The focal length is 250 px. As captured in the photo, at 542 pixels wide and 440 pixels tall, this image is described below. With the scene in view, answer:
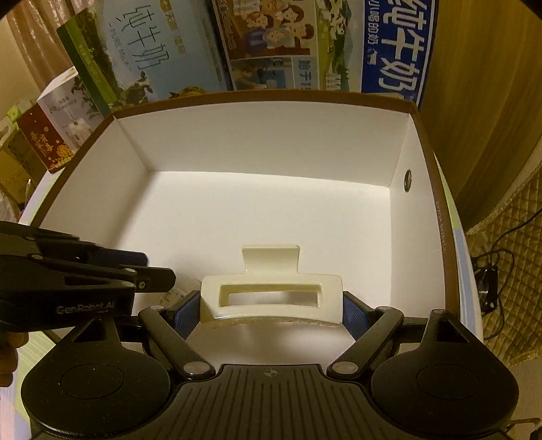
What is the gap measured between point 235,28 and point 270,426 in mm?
367

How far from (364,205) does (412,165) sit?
0.085 metres

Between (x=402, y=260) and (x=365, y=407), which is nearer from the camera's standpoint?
(x=365, y=407)

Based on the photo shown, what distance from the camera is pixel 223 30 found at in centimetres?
24.7

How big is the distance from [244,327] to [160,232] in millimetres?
156

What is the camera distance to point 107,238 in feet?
0.923

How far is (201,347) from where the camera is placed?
21.3 centimetres

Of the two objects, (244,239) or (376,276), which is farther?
(244,239)

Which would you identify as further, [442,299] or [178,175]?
[178,175]

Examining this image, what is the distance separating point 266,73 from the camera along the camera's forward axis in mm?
300

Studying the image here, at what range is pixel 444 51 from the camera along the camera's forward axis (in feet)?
0.883

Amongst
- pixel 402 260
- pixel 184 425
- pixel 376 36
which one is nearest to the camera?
pixel 184 425

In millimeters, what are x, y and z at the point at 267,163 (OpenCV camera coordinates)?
(-3, -81, 286)

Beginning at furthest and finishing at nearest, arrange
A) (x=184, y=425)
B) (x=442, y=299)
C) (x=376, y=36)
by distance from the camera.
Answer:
(x=376, y=36) > (x=442, y=299) > (x=184, y=425)

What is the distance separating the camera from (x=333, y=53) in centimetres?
25.7

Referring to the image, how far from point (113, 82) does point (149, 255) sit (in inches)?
10.10

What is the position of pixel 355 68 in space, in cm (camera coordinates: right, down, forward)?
(11.2, -21.8, 26.7)

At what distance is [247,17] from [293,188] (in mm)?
231

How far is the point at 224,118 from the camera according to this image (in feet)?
0.780

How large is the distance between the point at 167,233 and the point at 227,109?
6.17 inches

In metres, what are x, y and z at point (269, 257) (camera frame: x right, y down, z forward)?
(-0.001, 0.013, 0.139)

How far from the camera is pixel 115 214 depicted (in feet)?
0.959

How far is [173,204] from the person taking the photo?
0.304m
